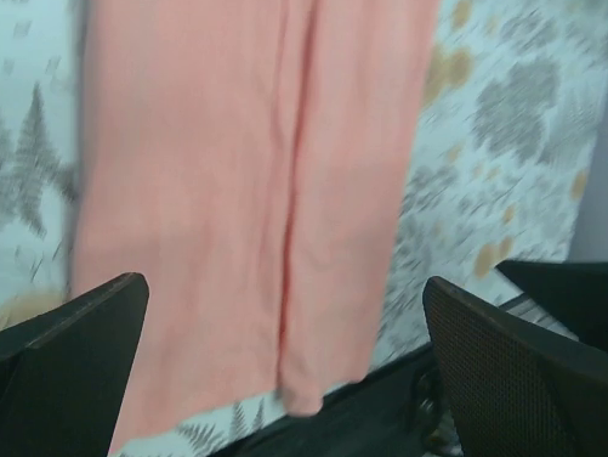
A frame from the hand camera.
Prompt: Distance of the surface at (x=155, y=254) relative to the surface at (x=589, y=278)?
Response: 27.2 centimeters.

Prompt: Distance of the surface at (x=216, y=422) relative to the surface at (x=600, y=242)?
Response: 59.2 centimeters.

Prompt: Distance of the surface at (x=163, y=118) relative to the surface at (x=470, y=151)?
Response: 28.0 centimeters.

Prompt: Depth reading at the surface at (x=163, y=118)?
Response: 21.8 centimeters.

Prompt: What is the depth value of the surface at (x=589, y=278)?
Response: 31.4 centimeters.

Prompt: What is the distance between the camera and the surface at (x=216, y=422)?
Response: 29.3 centimeters.

Prompt: Distance of the surface at (x=600, y=242) from the lens?
Response: 65.6 centimeters.

Prompt: Compute the depth of the surface at (x=470, y=151) in camera coordinates.
Response: 40.7 centimeters.

